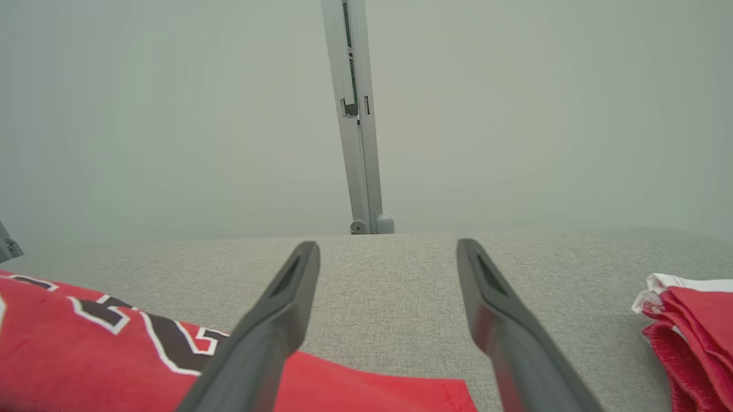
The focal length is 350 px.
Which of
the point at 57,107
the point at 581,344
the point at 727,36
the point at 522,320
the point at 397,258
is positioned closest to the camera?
the point at 522,320

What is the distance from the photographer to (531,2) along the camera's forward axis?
0.580 m

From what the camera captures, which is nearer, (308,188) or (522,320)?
(522,320)

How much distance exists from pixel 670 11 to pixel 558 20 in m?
0.179

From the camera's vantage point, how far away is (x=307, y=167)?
0.750 m

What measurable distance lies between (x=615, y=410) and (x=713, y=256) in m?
0.273

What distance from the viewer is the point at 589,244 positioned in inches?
15.61

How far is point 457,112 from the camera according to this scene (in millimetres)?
670

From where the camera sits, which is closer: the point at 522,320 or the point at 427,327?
the point at 522,320

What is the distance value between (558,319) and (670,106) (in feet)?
1.886

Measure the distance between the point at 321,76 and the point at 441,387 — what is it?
0.593m

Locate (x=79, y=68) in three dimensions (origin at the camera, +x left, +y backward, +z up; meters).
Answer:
(0.597, -0.725, 0.287)

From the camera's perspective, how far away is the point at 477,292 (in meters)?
0.087

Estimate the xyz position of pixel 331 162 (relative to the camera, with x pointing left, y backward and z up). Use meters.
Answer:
(0.075, -0.740, 0.092)

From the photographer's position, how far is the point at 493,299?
0.083m

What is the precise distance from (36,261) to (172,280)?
0.970 ft

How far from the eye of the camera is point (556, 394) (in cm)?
6.0

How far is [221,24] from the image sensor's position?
2.156 ft

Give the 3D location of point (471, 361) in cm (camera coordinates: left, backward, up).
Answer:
(-7.8, -25.3, -11.7)

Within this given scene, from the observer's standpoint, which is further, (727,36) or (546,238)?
(727,36)

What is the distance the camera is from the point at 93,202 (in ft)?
2.818

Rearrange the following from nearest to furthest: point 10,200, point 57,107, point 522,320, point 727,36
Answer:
point 522,320 < point 727,36 < point 57,107 < point 10,200

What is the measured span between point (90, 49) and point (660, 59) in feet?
3.515
